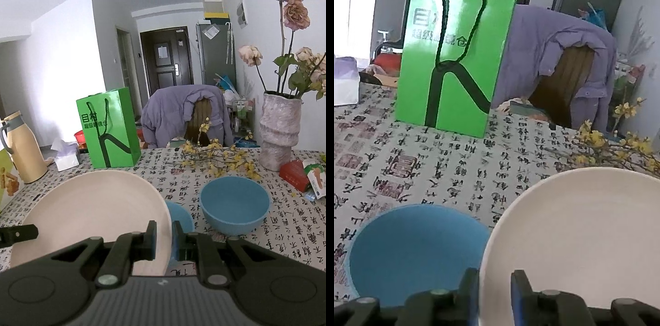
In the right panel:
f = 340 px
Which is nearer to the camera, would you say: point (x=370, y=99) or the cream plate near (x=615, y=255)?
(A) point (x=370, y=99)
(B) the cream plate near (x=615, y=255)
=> (B)
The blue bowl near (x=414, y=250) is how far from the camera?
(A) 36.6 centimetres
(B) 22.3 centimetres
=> (A)
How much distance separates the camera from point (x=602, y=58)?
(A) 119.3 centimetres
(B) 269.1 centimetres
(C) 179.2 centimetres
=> (A)
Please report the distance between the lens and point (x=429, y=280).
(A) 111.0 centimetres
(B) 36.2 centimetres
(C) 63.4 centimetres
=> (B)
